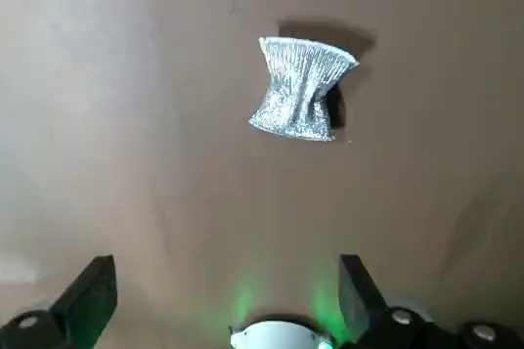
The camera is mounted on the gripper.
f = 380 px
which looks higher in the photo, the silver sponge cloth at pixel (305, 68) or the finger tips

In the photo, the silver sponge cloth at pixel (305, 68) appears higher than the finger tips.

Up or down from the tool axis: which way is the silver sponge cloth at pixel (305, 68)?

Shift up.

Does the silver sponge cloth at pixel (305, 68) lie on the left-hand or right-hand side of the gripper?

I'd say right.

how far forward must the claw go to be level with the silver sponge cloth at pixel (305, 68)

Approximately 21.9 cm.

